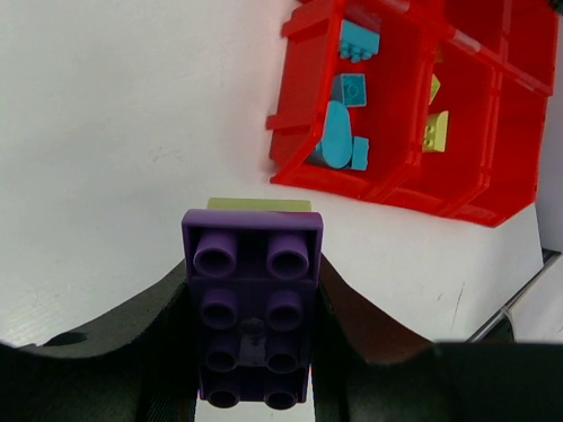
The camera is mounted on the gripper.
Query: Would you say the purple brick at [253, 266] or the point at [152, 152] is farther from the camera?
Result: point at [152, 152]
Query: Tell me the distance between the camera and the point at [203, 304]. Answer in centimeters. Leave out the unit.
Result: 10.7
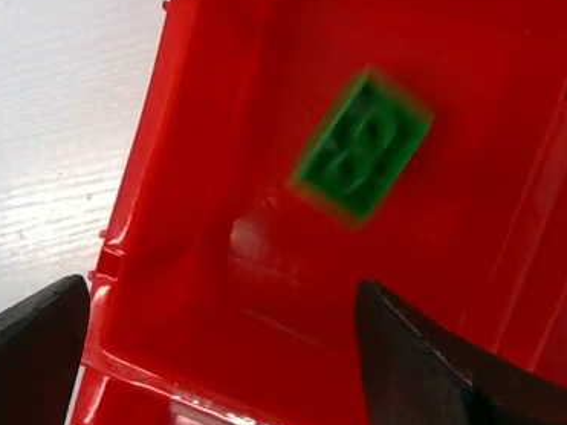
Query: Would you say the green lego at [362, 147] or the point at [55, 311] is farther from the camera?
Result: green lego at [362, 147]
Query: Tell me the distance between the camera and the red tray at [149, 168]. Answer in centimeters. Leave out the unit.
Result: 17.9
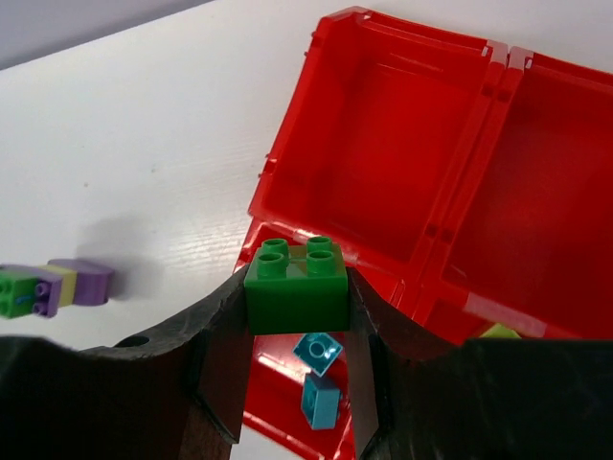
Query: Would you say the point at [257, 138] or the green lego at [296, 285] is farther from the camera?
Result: point at [257, 138]
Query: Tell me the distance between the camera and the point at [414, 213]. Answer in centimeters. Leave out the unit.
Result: 30.2
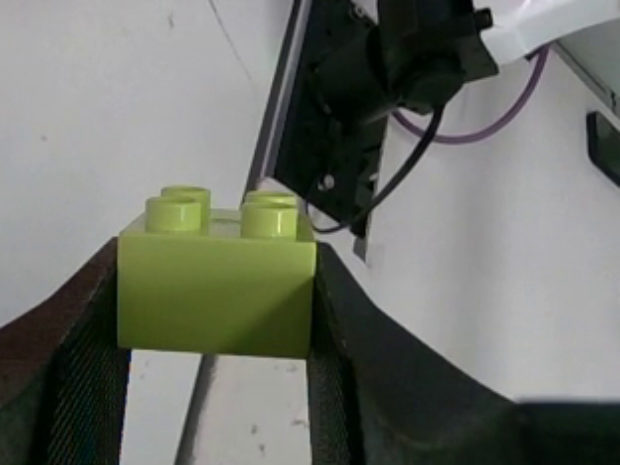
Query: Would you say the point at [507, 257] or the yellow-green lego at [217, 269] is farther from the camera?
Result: point at [507, 257]
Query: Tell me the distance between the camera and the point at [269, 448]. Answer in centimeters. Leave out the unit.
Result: 47.0
